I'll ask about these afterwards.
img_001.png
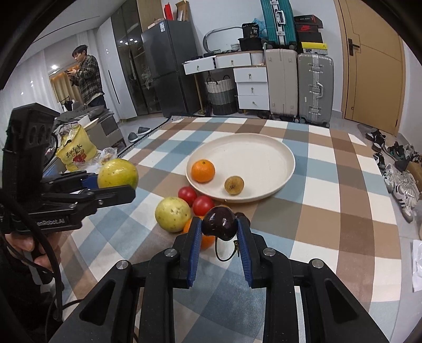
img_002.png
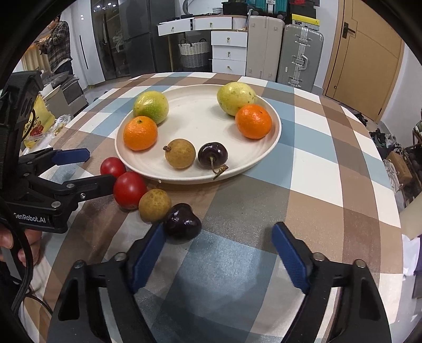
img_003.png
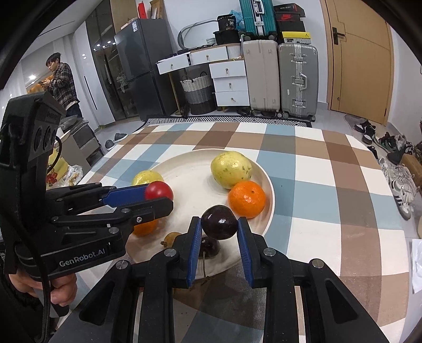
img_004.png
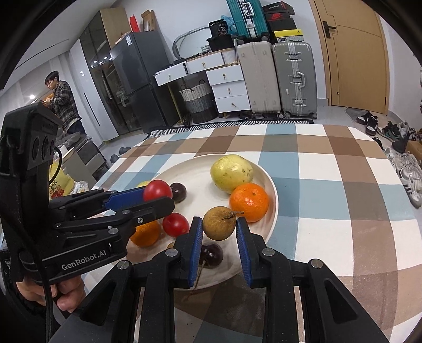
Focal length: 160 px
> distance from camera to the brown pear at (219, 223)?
110 mm
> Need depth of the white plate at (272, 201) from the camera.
179 mm
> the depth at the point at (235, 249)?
167 mm
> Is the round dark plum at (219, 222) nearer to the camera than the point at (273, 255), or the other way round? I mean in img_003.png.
the point at (273, 255)
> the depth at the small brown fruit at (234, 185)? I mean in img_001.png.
261 mm
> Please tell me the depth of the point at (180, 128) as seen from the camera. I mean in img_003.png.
460 mm
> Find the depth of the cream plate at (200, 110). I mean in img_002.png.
242 mm
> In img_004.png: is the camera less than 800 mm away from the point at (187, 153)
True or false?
true
